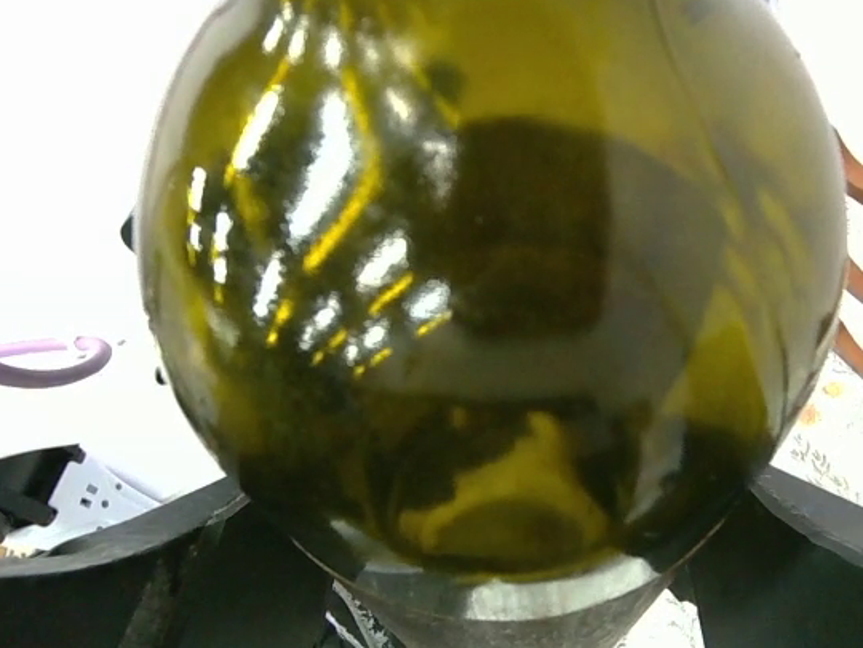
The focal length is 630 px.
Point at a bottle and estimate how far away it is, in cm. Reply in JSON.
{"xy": [493, 231], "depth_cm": 6.1}
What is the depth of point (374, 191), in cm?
6.1
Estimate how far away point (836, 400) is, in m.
0.593
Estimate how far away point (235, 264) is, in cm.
6.7
